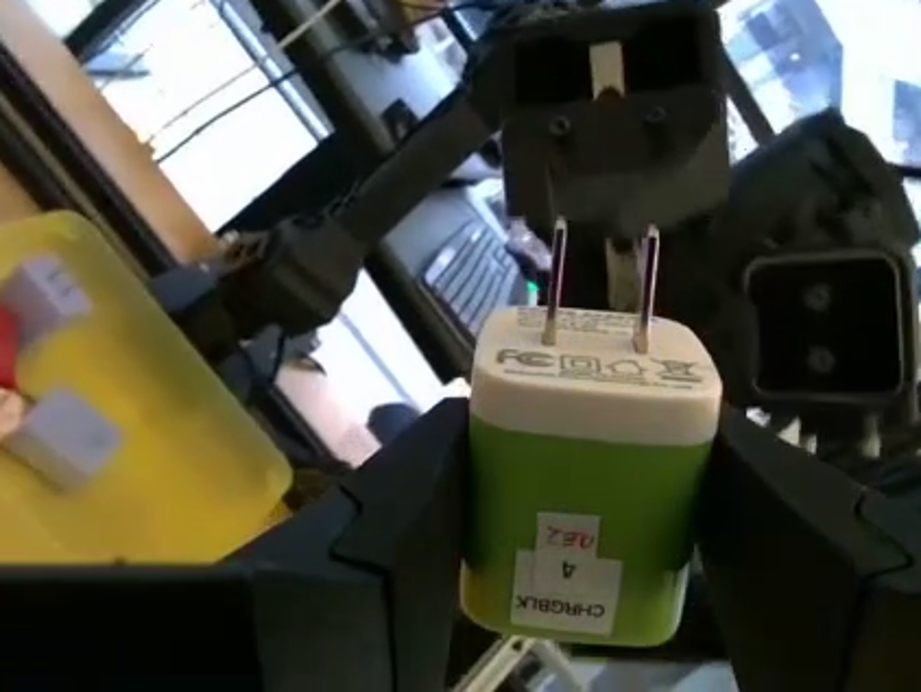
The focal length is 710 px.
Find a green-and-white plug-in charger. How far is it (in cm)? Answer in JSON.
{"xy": [596, 415], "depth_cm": 8.6}
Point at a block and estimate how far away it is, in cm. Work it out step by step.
Pixel: (62, 442)
Edge pixels: (29, 411), (97, 472)
Span in pixels = sqrt((97 - 29)^2 + (472 - 411)^2) = 91 px
Physical span: about 5.5 cm
Distance = focal length * physical span / span in pixels = 710 * 5.5 / 91 = 42.9 cm
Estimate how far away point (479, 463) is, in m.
0.090
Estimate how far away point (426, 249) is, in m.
1.011
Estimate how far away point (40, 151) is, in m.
0.577
